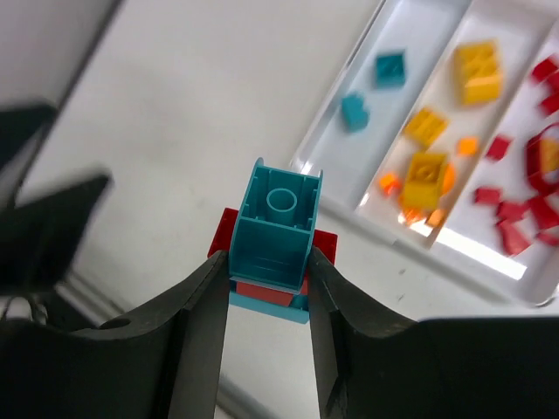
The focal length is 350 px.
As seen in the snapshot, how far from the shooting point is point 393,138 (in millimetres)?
377

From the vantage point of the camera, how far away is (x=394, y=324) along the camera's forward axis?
70 mm

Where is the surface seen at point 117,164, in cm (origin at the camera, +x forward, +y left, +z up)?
(47.9, 22.8, 6.6)

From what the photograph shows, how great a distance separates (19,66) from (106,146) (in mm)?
194

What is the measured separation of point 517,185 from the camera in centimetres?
34.0

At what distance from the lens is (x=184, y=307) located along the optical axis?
0.085 m

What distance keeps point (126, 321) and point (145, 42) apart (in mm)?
523

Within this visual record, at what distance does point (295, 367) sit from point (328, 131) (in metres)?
0.267

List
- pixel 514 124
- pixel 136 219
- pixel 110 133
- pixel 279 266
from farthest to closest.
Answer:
pixel 110 133
pixel 136 219
pixel 514 124
pixel 279 266

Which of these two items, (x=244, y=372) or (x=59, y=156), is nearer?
(x=244, y=372)

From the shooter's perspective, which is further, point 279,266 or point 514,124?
point 514,124

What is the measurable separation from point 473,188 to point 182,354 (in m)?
0.356

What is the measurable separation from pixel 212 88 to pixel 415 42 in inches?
9.94

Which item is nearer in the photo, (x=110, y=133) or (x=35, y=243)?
(x=35, y=243)

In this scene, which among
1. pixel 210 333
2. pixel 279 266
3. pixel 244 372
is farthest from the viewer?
pixel 244 372

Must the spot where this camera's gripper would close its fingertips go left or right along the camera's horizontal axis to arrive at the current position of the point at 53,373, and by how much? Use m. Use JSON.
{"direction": "left", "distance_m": 0.021}

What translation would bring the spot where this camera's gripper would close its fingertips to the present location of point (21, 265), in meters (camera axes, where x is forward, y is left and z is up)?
(0.048, 0.145, -0.012)

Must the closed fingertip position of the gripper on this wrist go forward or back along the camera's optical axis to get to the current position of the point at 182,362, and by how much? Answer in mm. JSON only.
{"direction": "back", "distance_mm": 76}

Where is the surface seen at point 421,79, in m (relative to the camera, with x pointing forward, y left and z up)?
(0.378, -0.155, 0.146)

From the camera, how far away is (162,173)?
1.500 ft

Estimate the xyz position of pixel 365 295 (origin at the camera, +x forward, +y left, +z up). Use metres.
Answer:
(0.093, -0.023, -0.022)

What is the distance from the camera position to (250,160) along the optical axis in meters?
0.426

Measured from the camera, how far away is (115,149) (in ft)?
1.584

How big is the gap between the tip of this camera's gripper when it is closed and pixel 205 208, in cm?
29.9

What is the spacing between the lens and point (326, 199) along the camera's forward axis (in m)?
0.383

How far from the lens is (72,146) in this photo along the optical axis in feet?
1.656

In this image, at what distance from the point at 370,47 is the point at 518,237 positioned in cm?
25.5
